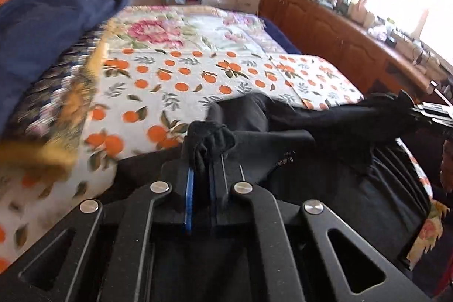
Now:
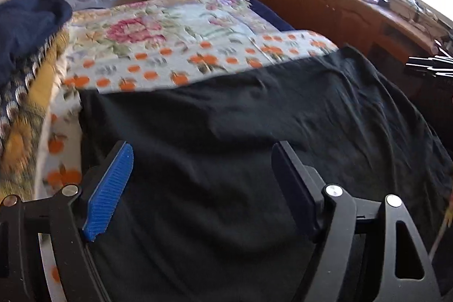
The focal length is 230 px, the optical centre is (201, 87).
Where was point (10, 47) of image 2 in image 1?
[83, 17]
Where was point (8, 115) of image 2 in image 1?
[70, 76]
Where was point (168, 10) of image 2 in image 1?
[187, 18]
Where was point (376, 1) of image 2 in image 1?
[383, 40]
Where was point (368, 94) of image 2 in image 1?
hidden
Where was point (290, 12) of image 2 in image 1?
[300, 39]
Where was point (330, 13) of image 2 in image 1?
[338, 45]
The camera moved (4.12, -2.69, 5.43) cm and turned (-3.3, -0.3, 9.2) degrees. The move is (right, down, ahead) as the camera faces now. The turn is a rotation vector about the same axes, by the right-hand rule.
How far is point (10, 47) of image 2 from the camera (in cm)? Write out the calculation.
In image 1: (83, 17)
Lens distortion: too large to triangulate
Estimated depth ≈ 15.8 cm
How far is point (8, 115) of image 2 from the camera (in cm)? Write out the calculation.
In image 1: (70, 76)
Lens distortion: too large to triangulate
Estimated depth ≈ 14.8 cm
